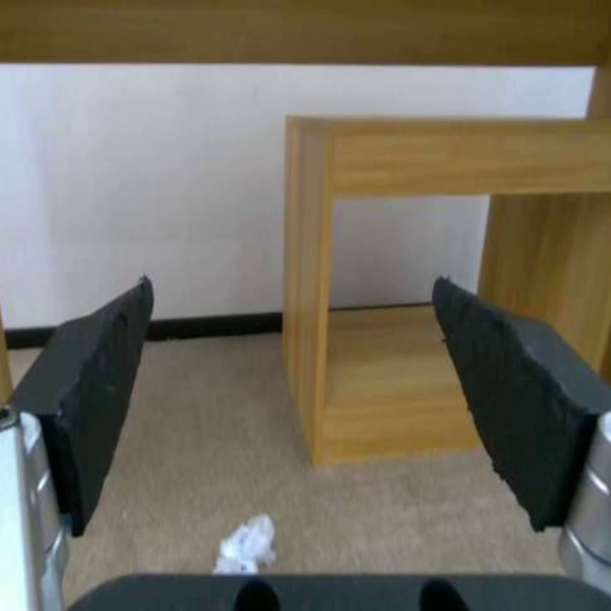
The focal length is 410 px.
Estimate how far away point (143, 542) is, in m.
0.637
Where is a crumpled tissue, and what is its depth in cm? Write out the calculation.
Position in the image: (246, 543)
Endpoints: (221, 544), (273, 544)
Apparent size = 273 - 221 = 52 px
Actual size ≈ 7.4 cm
Distance from the camera = focal length × actual size / apparent size = 410 × 7.4 / 52 = 58.3 cm
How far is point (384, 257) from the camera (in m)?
1.188
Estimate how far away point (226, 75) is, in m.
1.023
